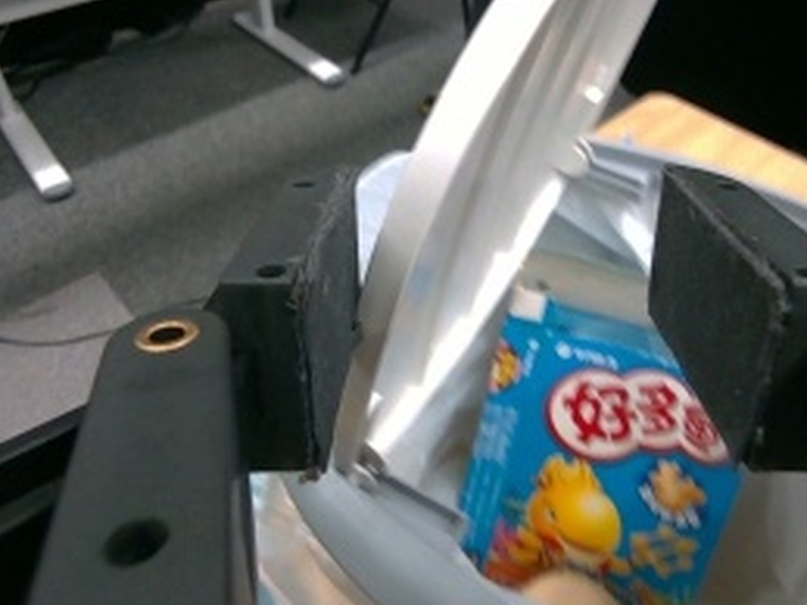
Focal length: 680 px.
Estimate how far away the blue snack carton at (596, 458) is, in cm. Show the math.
True span ≈ 10.6 cm
Edges: (480, 430), (735, 492)
Apparent span = sqrt((735 - 480)^2 + (492 - 430)^2) = 262 px
Depth = focal length * true span / apparent span = 680 * 10.6 / 262 = 27.5 cm
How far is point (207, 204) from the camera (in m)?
1.53
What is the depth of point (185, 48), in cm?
204.6
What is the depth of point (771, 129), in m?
1.24
